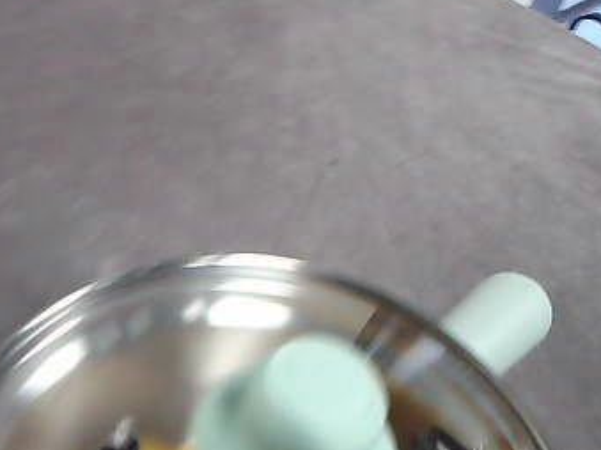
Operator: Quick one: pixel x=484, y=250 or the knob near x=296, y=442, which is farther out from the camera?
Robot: pixel x=484, y=250
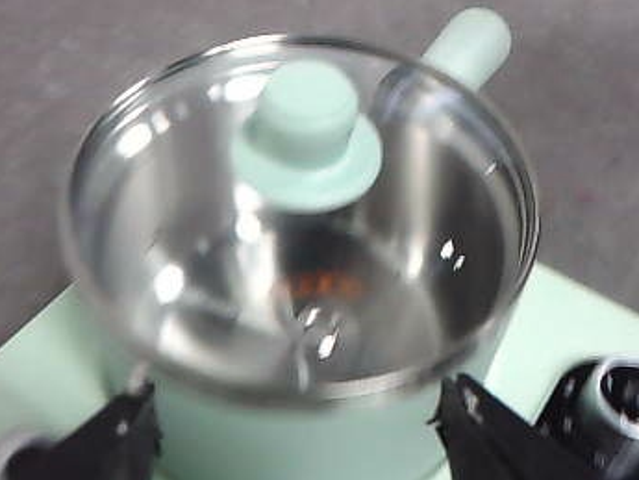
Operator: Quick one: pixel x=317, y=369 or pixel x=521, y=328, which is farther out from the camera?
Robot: pixel x=521, y=328
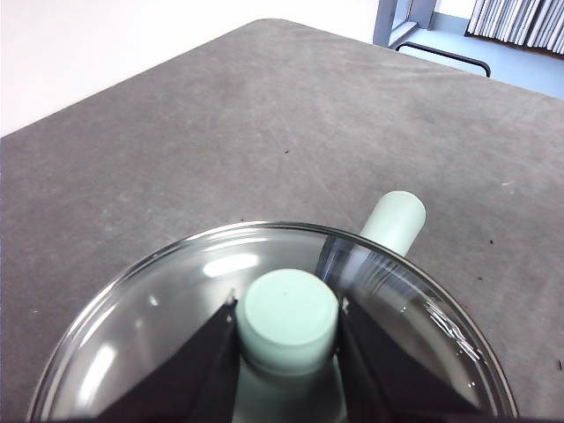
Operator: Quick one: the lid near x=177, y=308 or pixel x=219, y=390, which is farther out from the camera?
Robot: the lid near x=177, y=308
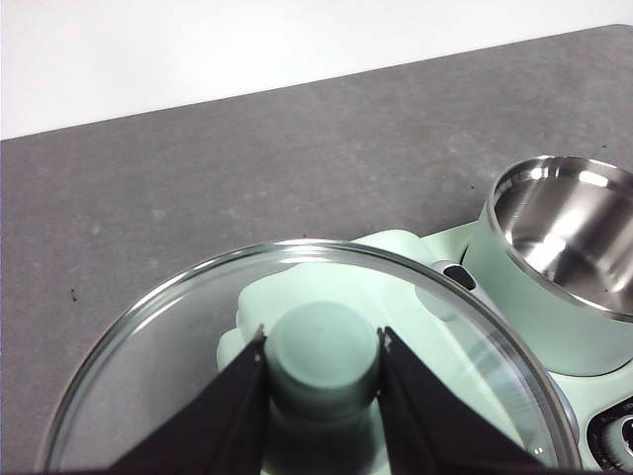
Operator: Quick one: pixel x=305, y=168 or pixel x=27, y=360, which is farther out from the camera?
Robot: pixel x=305, y=168
